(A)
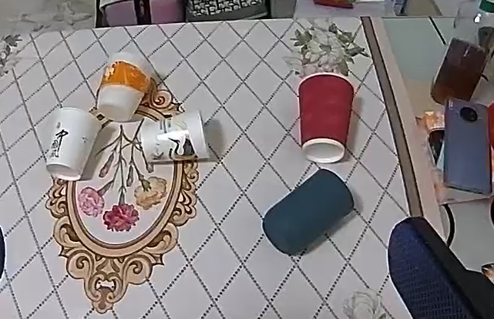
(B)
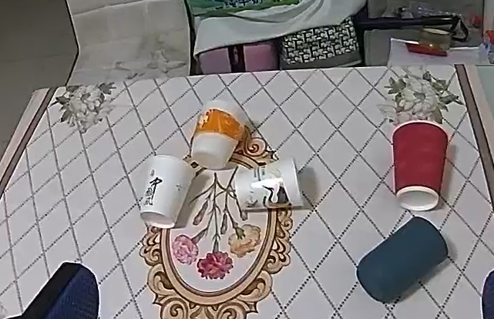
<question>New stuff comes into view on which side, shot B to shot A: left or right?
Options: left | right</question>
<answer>right</answer>
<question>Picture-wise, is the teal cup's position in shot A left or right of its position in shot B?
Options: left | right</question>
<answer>left</answer>
